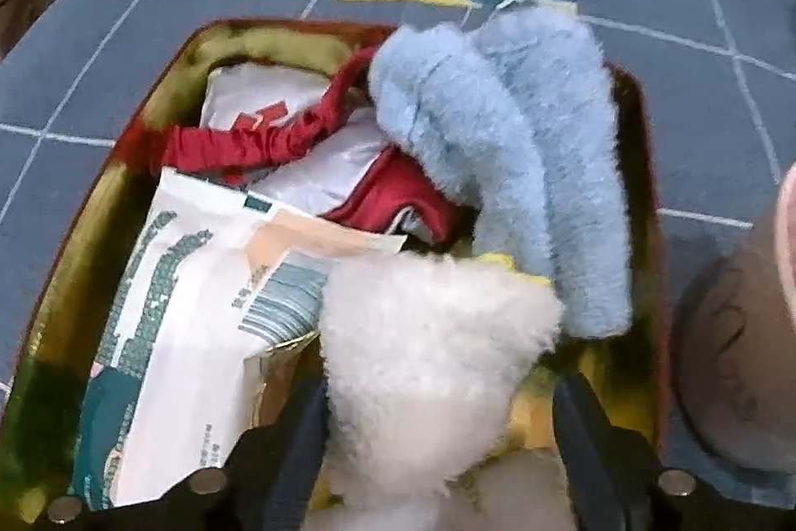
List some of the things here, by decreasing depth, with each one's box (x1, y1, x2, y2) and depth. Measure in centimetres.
- white tissue packet: [201, 62, 329, 130], 18.8 cm
- red fabric strap: [152, 48, 376, 173], 16.7 cm
- white tissue packet: [72, 169, 403, 508], 13.2 cm

